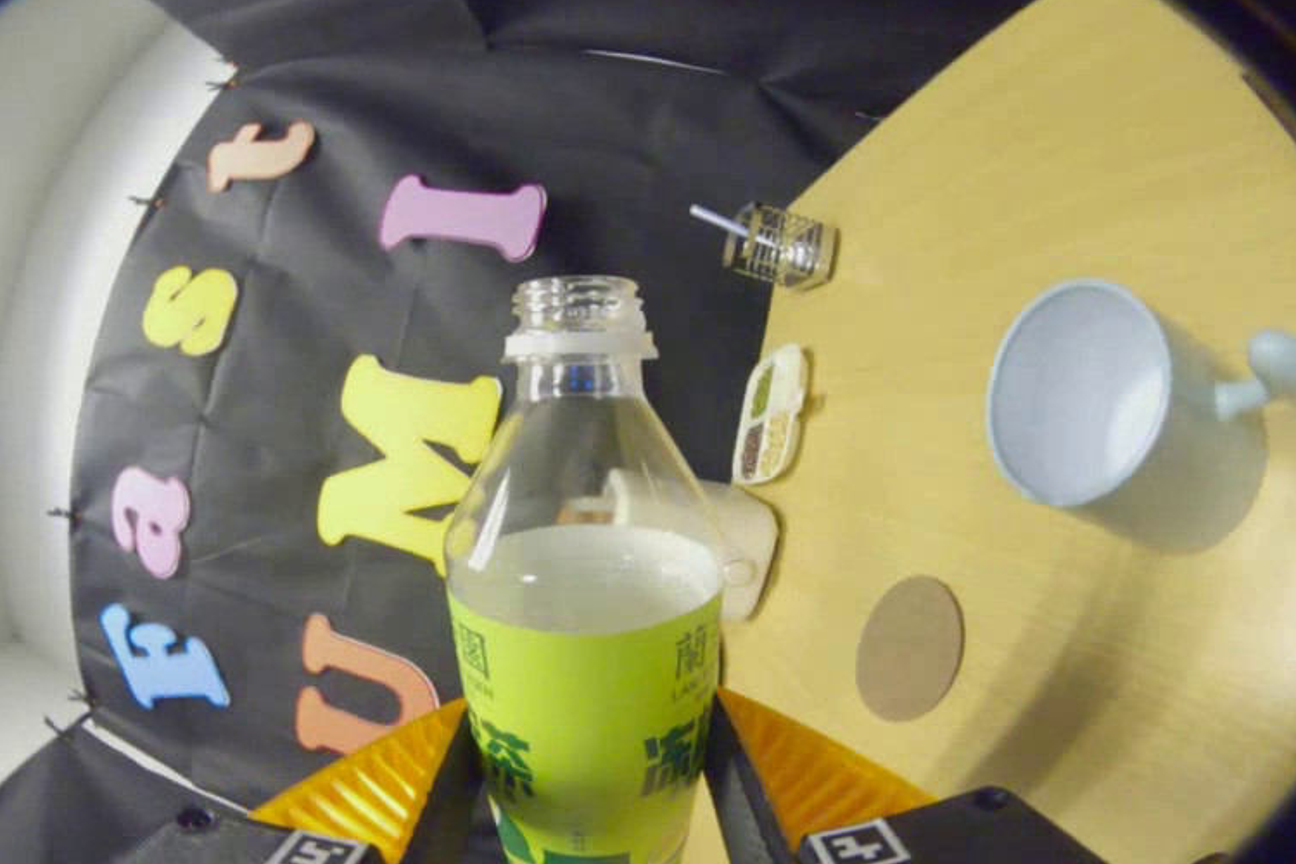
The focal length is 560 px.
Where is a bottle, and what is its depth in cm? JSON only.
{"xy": [583, 526], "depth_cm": 9.9}
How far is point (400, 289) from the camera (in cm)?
82.5
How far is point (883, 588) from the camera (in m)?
0.347
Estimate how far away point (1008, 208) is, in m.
0.251
